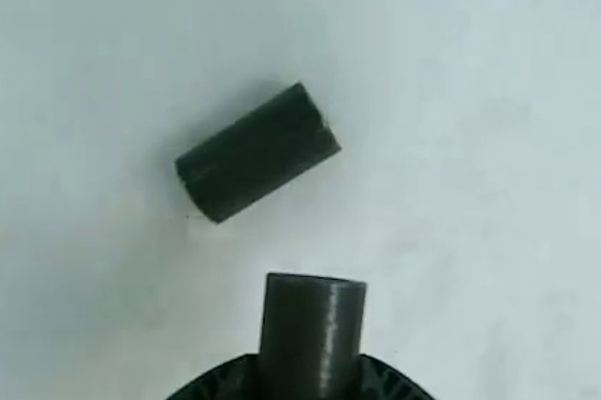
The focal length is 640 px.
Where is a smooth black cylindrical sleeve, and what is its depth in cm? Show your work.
Pixel: (314, 319)
Endpoints: (258, 370), (356, 384)
Size in pixels = sqrt((356 - 258)^2 + (384 - 370)^2) = 99 px
Actual size: about 1.9 cm
Depth = focal length * actual size / size in pixels = 640 * 1.9 / 99 = 12.3 cm
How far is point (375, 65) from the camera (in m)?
0.142
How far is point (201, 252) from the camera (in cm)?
15.2
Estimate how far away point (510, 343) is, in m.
0.160
